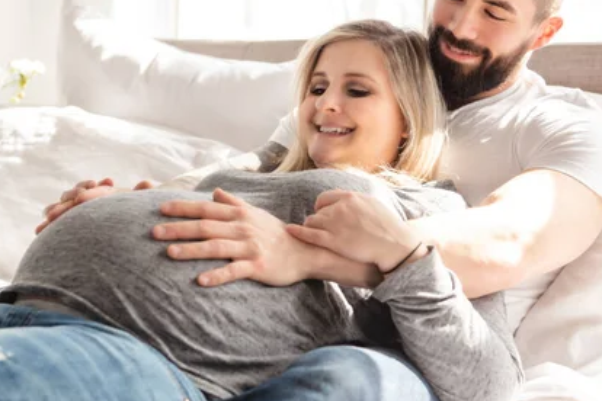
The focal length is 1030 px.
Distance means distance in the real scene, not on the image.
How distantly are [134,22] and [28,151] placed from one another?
1730 mm

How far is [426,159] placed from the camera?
5.32 feet

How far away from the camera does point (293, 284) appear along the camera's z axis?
50.1 inches

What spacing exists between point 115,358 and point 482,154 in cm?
84

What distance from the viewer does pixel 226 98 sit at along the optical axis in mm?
2296

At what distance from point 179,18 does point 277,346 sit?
2.84m

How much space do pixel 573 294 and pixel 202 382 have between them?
2.51ft

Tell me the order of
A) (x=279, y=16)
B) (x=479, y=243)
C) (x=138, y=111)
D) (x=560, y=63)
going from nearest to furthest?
(x=479, y=243), (x=560, y=63), (x=138, y=111), (x=279, y=16)

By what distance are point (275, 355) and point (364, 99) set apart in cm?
54

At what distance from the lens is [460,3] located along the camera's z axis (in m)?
1.80

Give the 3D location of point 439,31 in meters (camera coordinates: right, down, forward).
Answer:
(0.24, -0.30, 1.80)

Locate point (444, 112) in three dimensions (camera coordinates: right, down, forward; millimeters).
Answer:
(240, -147, 1722)

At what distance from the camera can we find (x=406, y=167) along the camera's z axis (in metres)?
1.61

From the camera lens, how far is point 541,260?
150 cm

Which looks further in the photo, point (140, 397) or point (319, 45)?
point (319, 45)

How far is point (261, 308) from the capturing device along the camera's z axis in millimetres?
1226

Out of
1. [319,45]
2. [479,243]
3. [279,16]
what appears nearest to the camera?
[479,243]

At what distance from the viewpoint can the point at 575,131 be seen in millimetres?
1600

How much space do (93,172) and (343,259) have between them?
40.3 inches

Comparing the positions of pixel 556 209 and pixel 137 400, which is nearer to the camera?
pixel 137 400

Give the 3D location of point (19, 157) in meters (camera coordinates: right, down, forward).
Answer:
(-0.61, -0.09, 2.21)

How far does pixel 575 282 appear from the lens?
5.56ft
